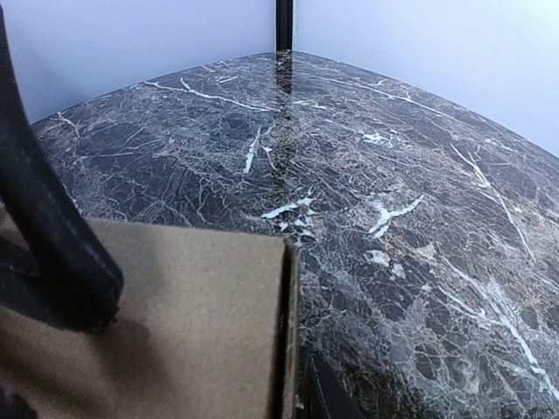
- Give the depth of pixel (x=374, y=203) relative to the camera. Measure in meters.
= 0.210
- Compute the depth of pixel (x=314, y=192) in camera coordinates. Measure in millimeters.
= 220
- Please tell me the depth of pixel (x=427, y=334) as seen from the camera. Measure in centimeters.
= 13.1
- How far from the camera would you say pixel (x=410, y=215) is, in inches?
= 7.9
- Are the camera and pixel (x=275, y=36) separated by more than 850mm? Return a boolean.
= false
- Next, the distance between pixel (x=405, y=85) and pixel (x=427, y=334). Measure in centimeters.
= 43.9
